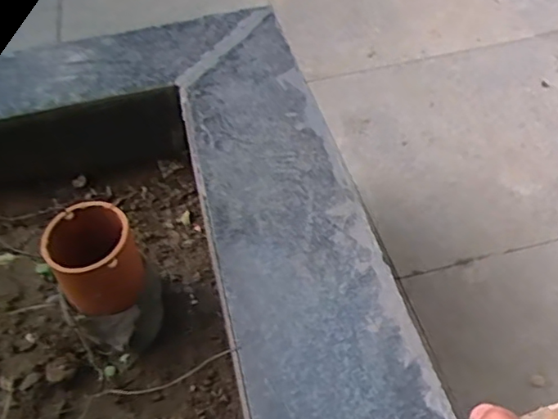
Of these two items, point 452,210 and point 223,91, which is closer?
point 223,91

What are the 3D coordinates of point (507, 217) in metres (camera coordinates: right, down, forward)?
(0.422, 0.014, 1.072)

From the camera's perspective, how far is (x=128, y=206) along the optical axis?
763 mm

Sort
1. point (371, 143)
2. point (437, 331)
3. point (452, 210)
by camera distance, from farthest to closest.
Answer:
point (371, 143) → point (452, 210) → point (437, 331)

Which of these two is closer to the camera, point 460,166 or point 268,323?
point 268,323

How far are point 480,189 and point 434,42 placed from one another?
50.6cm

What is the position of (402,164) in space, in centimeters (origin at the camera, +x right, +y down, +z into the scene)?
(24.8, -9.0, 116.9)

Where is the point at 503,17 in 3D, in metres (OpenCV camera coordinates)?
(0.569, -0.486, 1.471)

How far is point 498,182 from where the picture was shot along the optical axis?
112.6 cm

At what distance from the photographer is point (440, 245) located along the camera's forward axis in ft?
3.402

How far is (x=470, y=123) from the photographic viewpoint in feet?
4.073

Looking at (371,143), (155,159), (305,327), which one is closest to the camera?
(305,327)

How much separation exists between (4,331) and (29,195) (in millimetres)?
219

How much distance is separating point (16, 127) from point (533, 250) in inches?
33.15

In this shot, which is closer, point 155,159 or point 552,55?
point 155,159

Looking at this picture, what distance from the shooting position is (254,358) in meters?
0.477

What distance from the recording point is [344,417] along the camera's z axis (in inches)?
17.42

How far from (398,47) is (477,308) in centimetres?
75.2

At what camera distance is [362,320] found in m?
0.495

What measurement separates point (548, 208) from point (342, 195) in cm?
64.6

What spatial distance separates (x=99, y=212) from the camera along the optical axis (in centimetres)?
57.5

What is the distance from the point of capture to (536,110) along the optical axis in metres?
1.241

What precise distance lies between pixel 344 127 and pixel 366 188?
0.194 m
